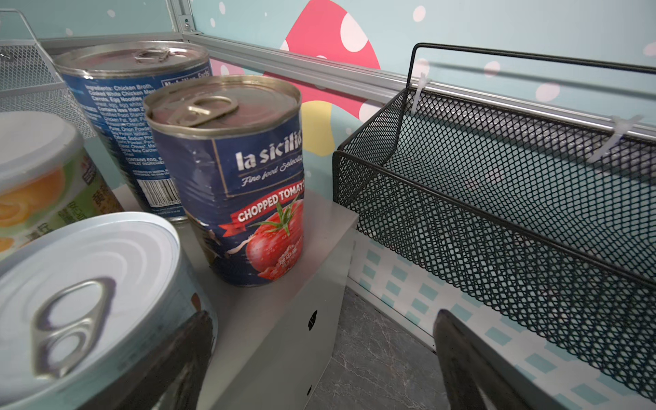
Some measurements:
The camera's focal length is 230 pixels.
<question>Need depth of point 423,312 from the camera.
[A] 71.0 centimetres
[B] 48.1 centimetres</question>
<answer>[B]</answer>
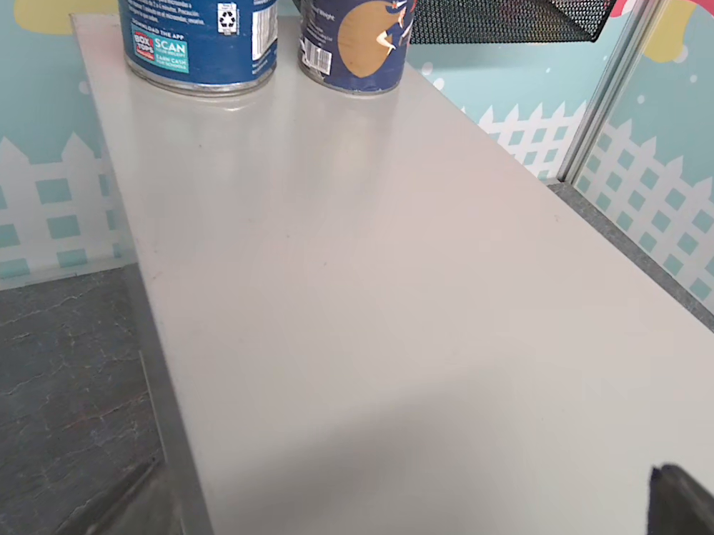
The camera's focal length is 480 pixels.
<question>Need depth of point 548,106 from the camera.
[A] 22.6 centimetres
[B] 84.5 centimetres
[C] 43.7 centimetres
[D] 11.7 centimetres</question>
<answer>[B]</answer>
